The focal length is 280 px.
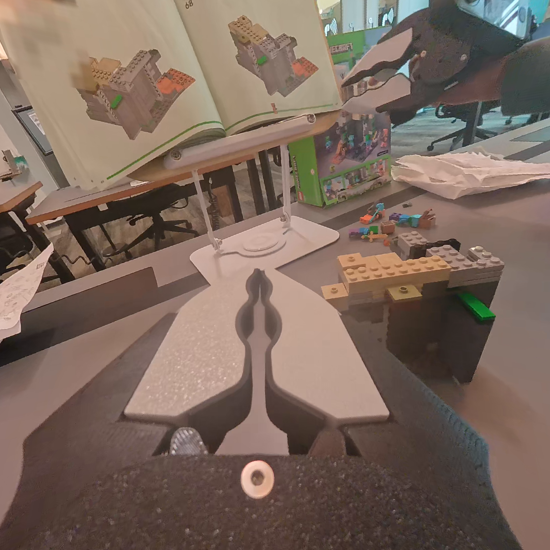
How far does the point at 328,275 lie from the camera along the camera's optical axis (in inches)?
14.55

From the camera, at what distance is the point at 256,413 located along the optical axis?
217 mm

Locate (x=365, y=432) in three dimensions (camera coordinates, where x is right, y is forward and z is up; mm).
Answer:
(20, 60, -35)

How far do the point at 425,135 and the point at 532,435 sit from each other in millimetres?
4975

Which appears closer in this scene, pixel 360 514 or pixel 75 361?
pixel 360 514

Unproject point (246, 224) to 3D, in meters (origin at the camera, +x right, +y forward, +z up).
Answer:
(-0.060, 0.581, 0.103)

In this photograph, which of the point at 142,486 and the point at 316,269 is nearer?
the point at 142,486

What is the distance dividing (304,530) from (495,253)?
40.9 cm

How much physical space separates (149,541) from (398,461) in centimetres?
4.7

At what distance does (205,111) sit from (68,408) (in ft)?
1.111

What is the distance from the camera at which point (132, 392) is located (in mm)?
65

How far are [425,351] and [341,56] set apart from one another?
0.504 m

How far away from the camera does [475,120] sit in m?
2.823

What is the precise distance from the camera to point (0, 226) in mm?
1313

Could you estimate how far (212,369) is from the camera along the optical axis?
2.84 inches

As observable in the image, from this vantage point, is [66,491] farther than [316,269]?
No

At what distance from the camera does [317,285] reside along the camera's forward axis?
35.4 centimetres

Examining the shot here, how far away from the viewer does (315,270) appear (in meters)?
0.385

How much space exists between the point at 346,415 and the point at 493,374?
0.719 ft

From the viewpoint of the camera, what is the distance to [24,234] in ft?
4.620

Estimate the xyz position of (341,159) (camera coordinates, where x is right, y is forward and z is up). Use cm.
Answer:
(12.8, 55.7, 22.2)
